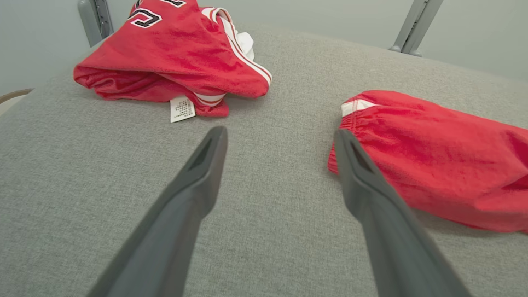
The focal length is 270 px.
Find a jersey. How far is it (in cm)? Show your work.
Position in the image: (174, 52)
Edges: (110, 35), (268, 89)
Apparent size = sqrt((268 - 110)**2 + (89 - 35)**2) = 167 px
Physical size ~ 16.8 cm
Distance = focal length * physical size / apparent size = 270 * 16.8 / 167 = 27.2 cm
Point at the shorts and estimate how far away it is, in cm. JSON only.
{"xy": [469, 164], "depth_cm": 20.1}
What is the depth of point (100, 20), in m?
0.88
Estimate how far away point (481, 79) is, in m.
0.46
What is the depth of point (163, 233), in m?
0.06
